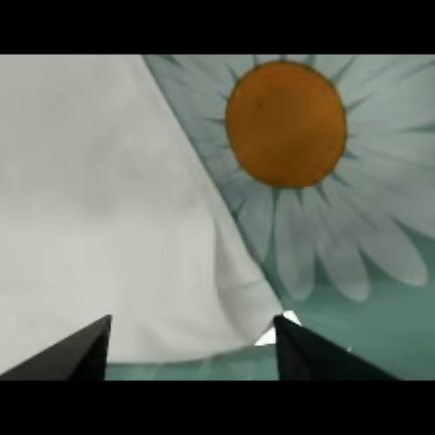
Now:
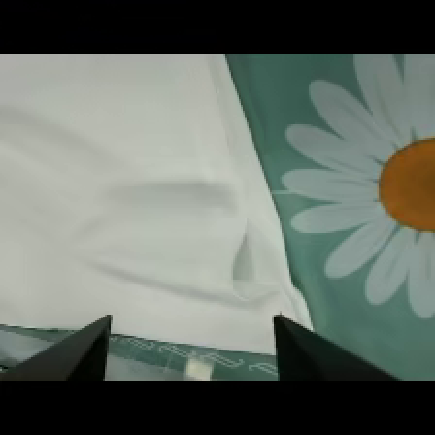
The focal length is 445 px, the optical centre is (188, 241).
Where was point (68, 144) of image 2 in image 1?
out of view
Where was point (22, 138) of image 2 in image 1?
out of view
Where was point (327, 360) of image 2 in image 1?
on the gripper
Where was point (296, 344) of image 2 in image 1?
on the gripper
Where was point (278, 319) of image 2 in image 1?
on the gripper
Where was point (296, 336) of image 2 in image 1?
on the gripper
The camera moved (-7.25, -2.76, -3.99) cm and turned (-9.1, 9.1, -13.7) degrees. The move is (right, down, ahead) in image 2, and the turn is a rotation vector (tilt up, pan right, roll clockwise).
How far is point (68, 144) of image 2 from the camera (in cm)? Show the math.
In image 1: out of view, so can't triangulate
Depth ≈ 26.8 cm
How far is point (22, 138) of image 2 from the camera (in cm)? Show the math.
In image 1: out of view, so can't triangulate
Depth ≈ 28.5 cm
